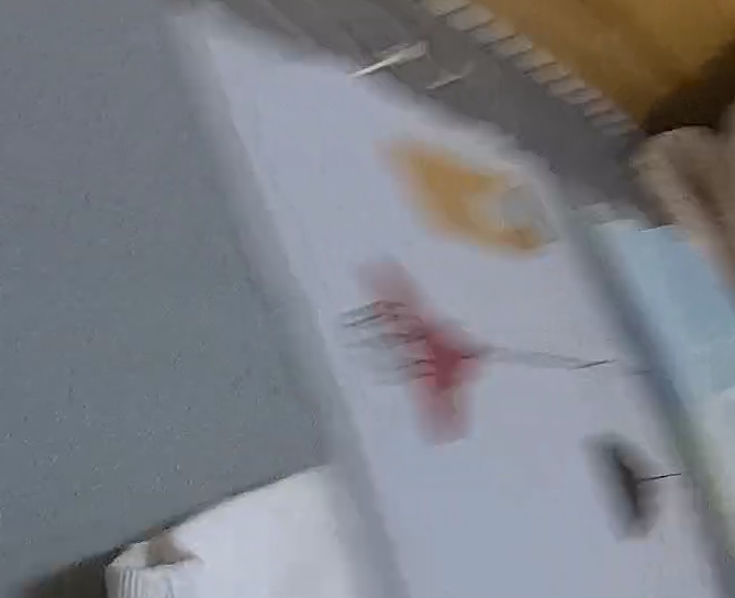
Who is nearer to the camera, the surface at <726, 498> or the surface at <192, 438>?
The surface at <192, 438>
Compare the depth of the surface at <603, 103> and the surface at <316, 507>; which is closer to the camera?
The surface at <316, 507>
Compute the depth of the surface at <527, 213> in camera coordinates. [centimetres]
53.1 centimeters
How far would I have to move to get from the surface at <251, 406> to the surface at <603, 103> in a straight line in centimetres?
73.3 centimeters
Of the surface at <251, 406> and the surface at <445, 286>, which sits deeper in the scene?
The surface at <445, 286>
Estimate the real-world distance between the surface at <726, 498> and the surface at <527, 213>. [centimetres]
24.1 centimeters
